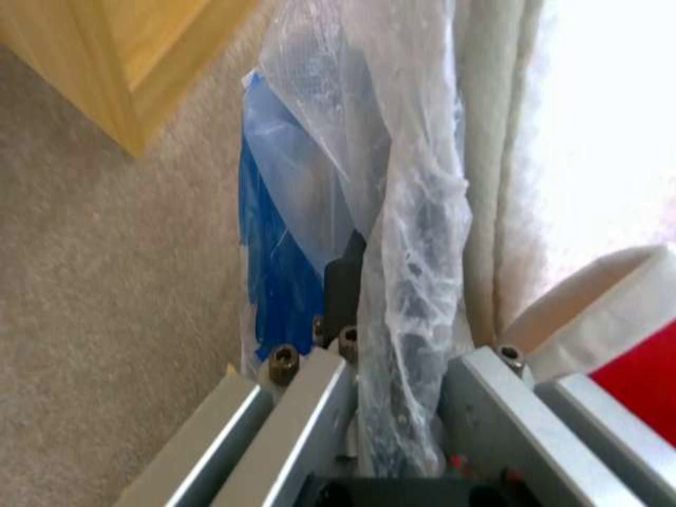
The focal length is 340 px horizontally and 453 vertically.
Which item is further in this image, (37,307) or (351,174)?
(37,307)

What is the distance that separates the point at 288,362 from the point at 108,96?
0.361 m

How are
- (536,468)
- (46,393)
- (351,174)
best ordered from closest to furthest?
1. (536,468)
2. (351,174)
3. (46,393)

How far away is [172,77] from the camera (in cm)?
42.2

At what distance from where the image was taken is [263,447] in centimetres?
7.1

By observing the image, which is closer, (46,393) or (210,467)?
(210,467)

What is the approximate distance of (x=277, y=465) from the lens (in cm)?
6.8

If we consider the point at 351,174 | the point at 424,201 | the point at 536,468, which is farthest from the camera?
the point at 351,174

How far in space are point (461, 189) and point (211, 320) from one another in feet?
1.262

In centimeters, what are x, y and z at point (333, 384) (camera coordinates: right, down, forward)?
(-0.1, 2.4, 8.7)

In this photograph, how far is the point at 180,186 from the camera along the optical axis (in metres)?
0.439

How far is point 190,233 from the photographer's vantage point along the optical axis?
1.415 feet

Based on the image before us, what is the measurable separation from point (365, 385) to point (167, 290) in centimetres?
37.9

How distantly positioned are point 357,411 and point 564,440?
0.169 feet

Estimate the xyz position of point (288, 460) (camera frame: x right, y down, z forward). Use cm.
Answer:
(-1.0, 3.1, 6.9)

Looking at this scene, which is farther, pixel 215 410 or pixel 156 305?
pixel 156 305

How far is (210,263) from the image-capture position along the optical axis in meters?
0.431

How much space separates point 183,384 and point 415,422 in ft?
1.214

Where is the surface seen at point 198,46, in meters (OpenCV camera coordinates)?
(-0.179, -0.203, 0.440)

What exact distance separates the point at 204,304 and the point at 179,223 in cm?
8.4

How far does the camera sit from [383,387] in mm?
91

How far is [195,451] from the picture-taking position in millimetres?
69

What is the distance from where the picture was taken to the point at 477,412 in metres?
0.085
